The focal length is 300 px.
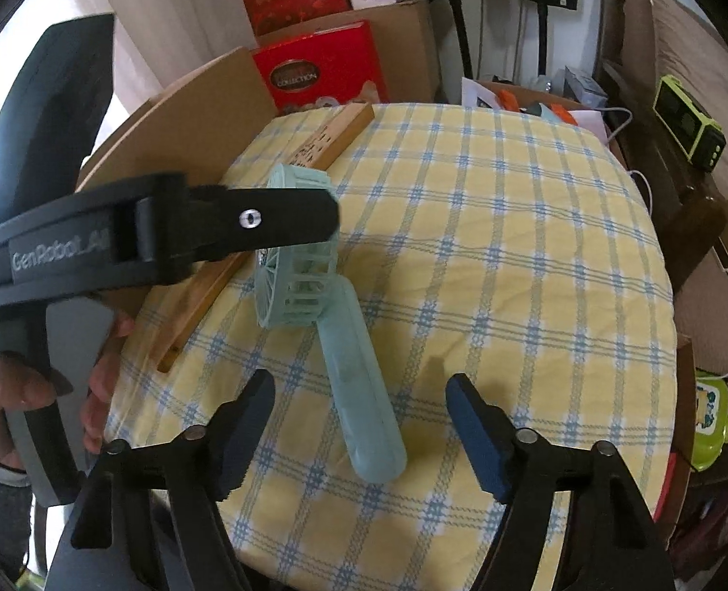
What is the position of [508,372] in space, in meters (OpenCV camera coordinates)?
(0.071, 0.038, 0.129)

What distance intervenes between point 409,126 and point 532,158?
116 millimetres

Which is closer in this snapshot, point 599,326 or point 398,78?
point 599,326

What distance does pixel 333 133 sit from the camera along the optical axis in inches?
9.19

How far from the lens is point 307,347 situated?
158mm

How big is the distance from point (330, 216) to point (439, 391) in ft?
0.306

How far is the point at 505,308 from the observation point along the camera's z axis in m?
0.145

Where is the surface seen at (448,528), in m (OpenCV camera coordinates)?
(0.038, 0.105, 0.099)

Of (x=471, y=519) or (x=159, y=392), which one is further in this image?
(x=159, y=392)

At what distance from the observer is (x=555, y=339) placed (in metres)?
0.130

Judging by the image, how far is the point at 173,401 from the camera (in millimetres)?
156

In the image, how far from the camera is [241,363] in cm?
16.1

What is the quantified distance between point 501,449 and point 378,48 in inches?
26.63

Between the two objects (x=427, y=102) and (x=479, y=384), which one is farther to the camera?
(x=427, y=102)

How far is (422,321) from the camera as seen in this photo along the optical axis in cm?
15.2

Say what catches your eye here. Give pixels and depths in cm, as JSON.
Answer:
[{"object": "table", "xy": [512, 266], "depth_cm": 15.5}, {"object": "fan", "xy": [314, 285], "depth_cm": 12.8}]

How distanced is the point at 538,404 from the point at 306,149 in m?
0.251

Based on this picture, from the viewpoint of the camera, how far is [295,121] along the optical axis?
29.1 cm
